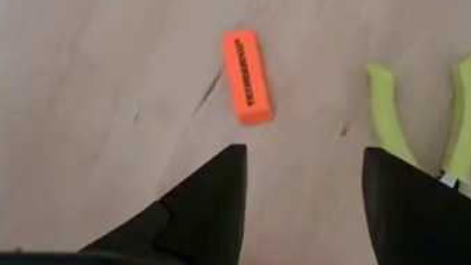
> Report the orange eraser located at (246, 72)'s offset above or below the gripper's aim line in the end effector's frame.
3.3 cm down.
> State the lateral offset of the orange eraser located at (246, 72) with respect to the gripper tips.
2.0 cm to the left.
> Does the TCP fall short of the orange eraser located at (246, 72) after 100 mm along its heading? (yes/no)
Yes.
